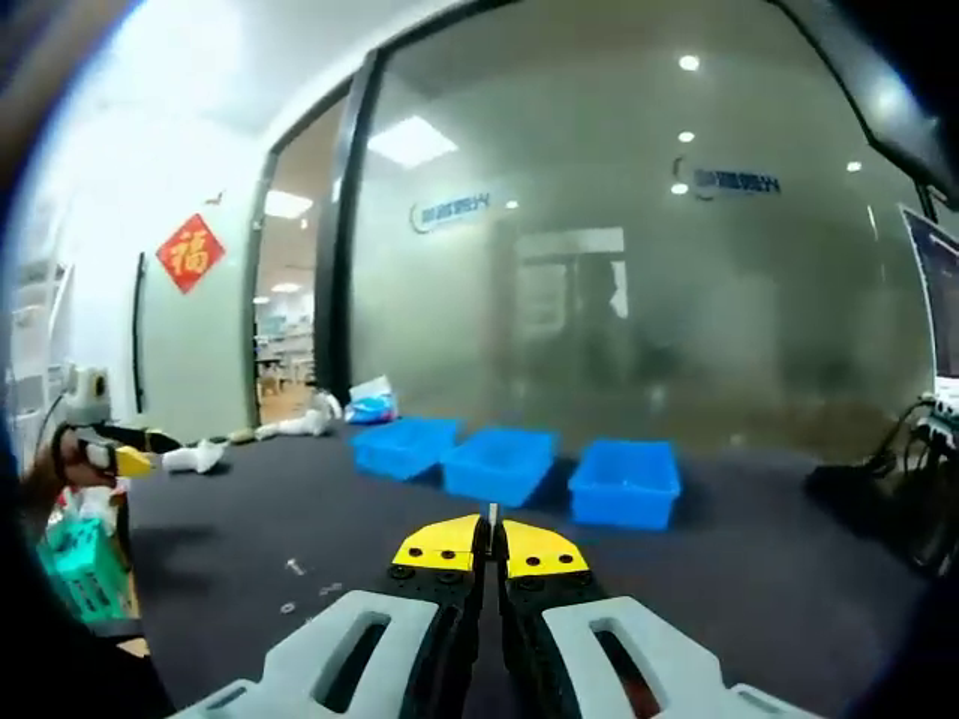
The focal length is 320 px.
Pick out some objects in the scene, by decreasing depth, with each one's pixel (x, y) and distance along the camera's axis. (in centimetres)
blue white plastic package: [373, 402]; 73.9 cm
blue plastic bin: [505, 466]; 49.4 cm
blue plastic bin: [400, 450]; 42.8 cm
blue plastic bin: [615, 483]; 40.5 cm

